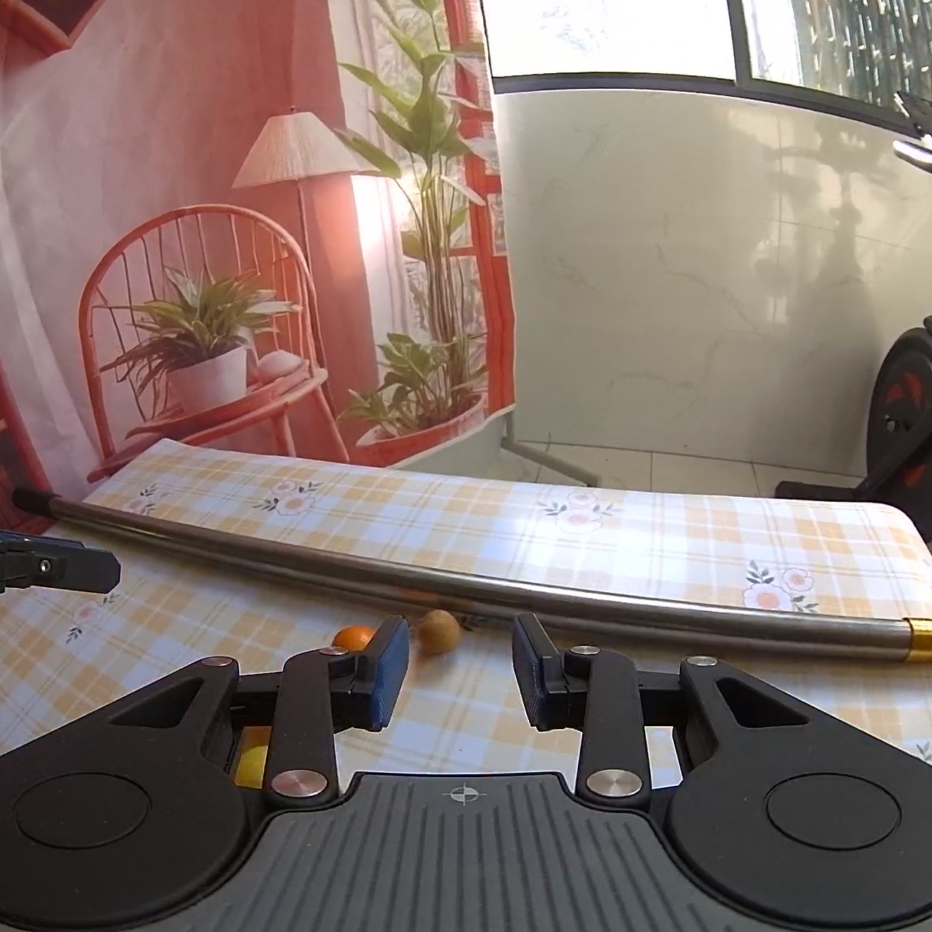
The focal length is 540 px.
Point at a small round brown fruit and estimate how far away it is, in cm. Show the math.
Pixel: (440, 632)
Edge pixels: (433, 610), (444, 652)
Apparent size = √((444 - 433)² + (652 - 610)²) = 43 px
Physical size ≈ 2.8 cm
Depth = focal length × physical size / apparent size = 540 × 2.8 / 43 = 35.2 cm
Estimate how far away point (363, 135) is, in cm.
78.0
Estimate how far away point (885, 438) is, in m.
0.92
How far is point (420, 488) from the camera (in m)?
0.51
